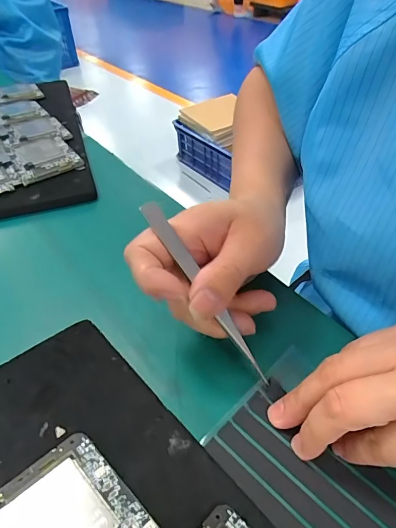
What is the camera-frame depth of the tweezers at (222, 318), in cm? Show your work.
Edges: (145, 203), (265, 384)
True span parallel to the image plane: about 12.6 cm
Span in the image = sqrt((265 - 145)^2 + (384 - 203)^2) = 217 px
Focal length: about 380 px
Depth = focal length * true span / span in the image = 380 * 12.6 / 217 = 22.1 cm
